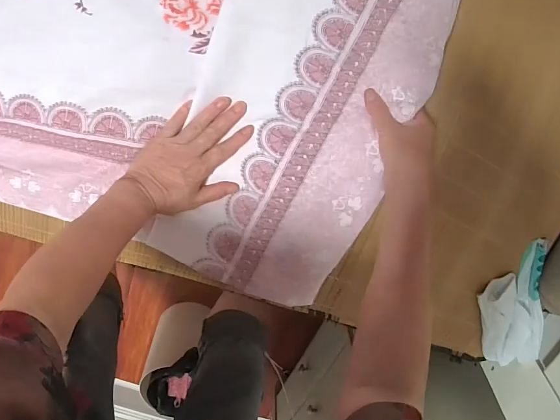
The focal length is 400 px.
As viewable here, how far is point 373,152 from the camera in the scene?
441 millimetres

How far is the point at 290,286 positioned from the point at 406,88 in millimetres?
284

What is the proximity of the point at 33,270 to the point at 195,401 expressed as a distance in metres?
0.421

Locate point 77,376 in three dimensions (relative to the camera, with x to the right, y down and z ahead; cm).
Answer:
(-29.3, 24.2, 49.4)

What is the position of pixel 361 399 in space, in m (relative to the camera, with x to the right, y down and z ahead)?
(0.085, 0.172, 0.343)

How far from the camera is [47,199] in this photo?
0.450m

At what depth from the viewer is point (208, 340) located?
2.281 feet

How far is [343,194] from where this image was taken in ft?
1.518

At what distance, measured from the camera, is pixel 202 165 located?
463 millimetres

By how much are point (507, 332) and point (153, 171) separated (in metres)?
0.666

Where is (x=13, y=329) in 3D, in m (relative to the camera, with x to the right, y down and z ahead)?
(-0.183, 0.080, 0.223)

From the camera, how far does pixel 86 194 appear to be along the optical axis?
46.2 centimetres

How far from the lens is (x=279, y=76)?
0.435m

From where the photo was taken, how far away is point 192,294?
1.022 m

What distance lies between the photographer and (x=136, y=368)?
3.699 ft
